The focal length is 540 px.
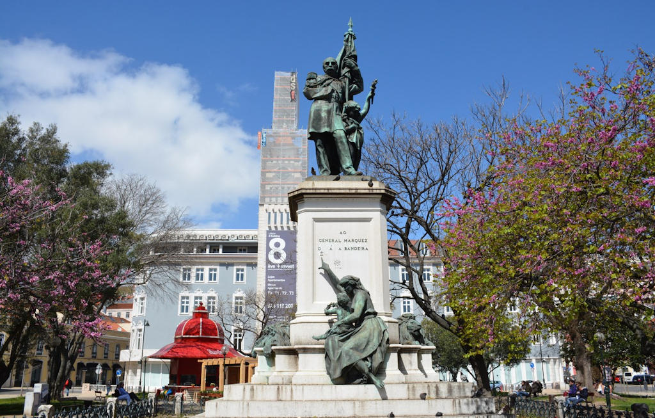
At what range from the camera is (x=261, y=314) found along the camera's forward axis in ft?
179

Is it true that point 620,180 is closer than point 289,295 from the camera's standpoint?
Yes

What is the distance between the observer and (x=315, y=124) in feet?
35.7

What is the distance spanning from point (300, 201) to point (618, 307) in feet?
29.1

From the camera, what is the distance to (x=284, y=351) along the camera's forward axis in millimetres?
8977

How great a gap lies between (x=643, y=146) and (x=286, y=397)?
9057mm

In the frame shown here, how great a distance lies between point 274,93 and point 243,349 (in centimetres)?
3549

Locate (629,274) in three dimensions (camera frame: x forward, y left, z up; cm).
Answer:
(1125, -629, -136)

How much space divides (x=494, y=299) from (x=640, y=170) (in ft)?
15.7

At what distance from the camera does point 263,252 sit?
6531cm

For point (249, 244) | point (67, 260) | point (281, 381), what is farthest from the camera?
point (249, 244)

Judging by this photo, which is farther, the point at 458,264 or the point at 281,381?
the point at 458,264

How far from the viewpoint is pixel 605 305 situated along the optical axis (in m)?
12.9

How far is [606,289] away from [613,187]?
89.5 inches

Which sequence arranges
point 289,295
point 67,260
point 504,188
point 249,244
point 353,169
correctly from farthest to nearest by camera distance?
point 249,244
point 289,295
point 67,260
point 504,188
point 353,169

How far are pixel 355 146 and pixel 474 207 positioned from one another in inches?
307

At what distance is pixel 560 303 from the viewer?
1434 centimetres

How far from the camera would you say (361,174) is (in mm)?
10531

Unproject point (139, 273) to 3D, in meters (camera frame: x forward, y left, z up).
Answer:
(26.84, 9.34, -3.18)

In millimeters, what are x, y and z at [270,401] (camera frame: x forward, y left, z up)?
(8070, 846, -2869)

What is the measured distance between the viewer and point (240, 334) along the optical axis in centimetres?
6125

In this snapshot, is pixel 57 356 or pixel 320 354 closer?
pixel 320 354

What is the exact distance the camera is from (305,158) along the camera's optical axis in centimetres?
7194
